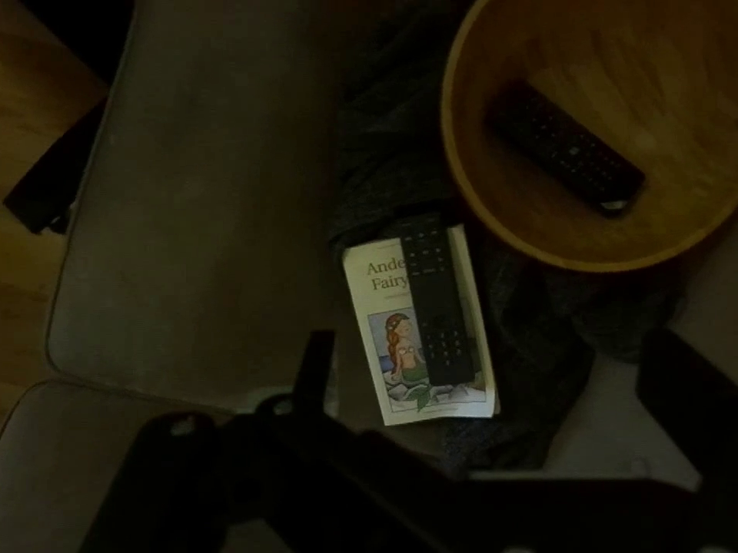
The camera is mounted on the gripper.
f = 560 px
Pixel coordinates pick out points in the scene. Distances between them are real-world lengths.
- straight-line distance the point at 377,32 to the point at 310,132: 12.7 cm
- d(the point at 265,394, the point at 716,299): 46.8 cm
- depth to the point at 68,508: 61.5 cm
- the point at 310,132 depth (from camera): 61.2 cm
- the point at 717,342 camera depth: 53.0 cm
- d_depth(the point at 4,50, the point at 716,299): 56.4 cm
